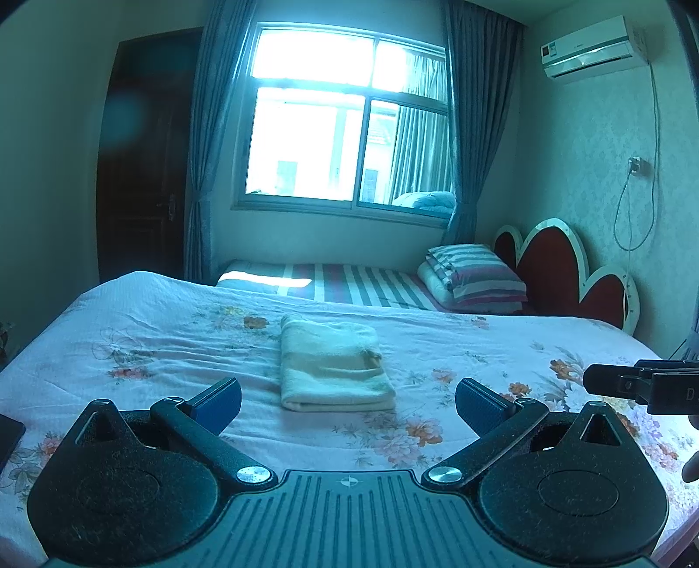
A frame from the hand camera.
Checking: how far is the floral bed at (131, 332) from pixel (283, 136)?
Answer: 2.05 m
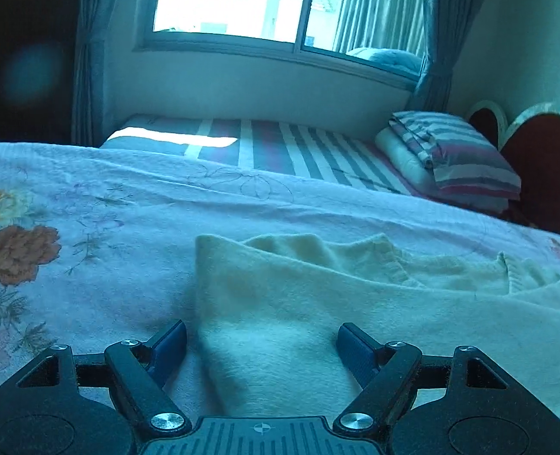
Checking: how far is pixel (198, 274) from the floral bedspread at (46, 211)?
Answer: 0.15 m
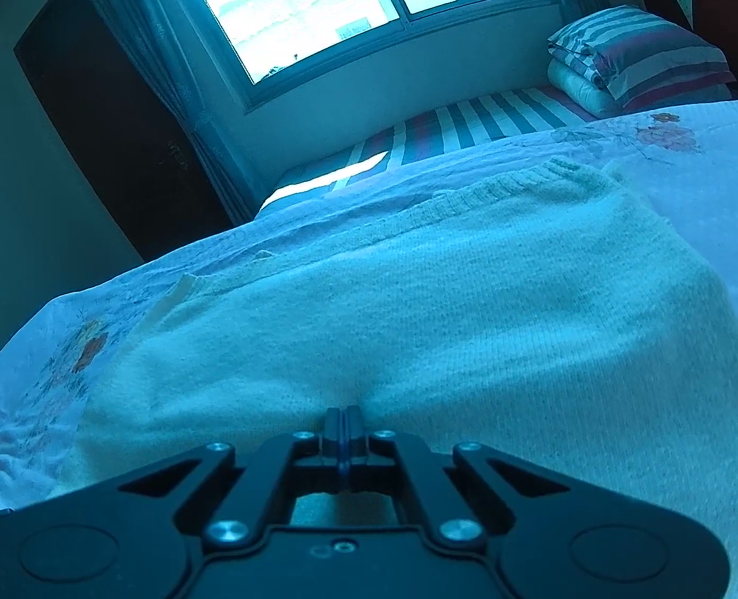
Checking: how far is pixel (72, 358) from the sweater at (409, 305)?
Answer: 0.46 m
